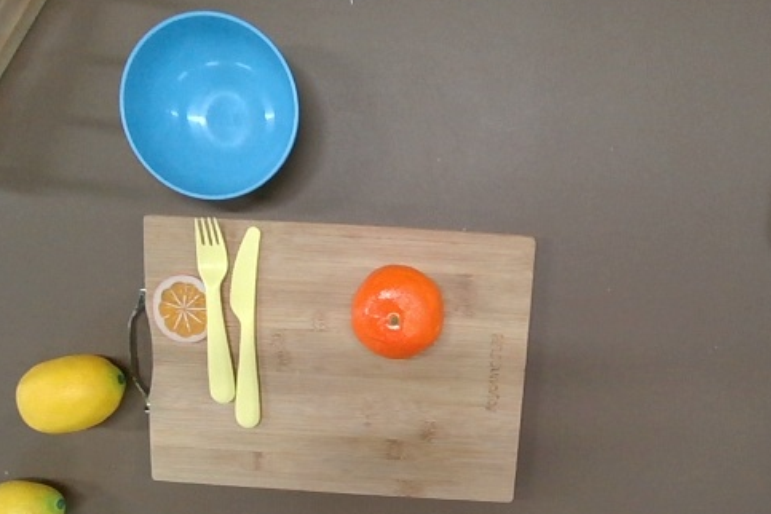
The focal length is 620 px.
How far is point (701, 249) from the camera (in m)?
0.529
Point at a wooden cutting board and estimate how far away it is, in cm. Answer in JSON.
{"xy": [355, 422], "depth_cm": 54.9}
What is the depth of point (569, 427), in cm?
55.8
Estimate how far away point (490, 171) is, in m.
0.520
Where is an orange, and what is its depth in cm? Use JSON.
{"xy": [398, 313], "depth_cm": 46.8}
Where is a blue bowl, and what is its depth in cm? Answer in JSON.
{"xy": [209, 109], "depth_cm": 50.0}
